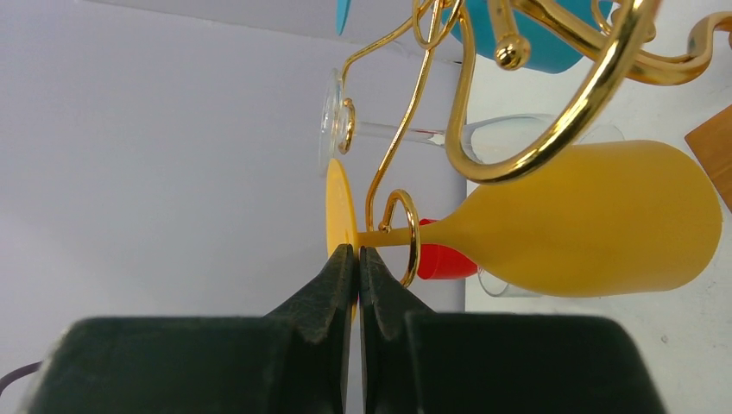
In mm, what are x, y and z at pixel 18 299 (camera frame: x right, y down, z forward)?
(-494, 134, 530)

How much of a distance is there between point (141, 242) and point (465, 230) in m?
0.574

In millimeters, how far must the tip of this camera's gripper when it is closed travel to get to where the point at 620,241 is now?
111

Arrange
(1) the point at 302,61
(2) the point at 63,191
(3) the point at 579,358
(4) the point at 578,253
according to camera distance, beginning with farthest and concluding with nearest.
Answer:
(1) the point at 302,61 > (2) the point at 63,191 > (4) the point at 578,253 > (3) the point at 579,358

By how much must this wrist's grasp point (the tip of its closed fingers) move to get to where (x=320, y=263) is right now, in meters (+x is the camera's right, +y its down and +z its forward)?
(-0.071, 0.081, 0.503)

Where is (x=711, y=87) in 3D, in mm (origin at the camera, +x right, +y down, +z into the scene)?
(313, -107, 332)

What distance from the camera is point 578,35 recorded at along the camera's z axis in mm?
150

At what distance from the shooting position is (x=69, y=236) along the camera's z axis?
554 millimetres

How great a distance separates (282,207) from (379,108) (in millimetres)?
264

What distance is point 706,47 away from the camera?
17.2 cm

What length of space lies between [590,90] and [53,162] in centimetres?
71.3

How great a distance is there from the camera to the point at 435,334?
0.106 feet

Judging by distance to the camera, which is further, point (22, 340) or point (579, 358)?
point (22, 340)

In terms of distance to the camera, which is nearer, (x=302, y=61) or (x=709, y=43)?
(x=709, y=43)

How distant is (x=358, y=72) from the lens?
71.2 cm

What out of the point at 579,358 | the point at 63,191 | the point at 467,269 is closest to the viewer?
the point at 579,358

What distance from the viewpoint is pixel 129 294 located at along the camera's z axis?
56.8cm

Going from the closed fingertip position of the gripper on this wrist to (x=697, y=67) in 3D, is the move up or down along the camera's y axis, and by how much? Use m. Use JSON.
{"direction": "up", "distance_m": 0.079}

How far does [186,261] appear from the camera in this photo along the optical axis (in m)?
0.595

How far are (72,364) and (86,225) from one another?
0.662 meters

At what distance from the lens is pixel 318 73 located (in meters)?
0.685

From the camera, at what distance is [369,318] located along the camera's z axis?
77mm

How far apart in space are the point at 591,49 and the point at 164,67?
647 mm

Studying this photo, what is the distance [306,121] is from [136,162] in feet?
0.924

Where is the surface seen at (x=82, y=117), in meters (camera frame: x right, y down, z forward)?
(-0.436, -0.138, 0.574)

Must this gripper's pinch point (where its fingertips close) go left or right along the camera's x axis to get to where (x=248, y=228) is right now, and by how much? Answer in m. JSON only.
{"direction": "left", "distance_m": 0.189}
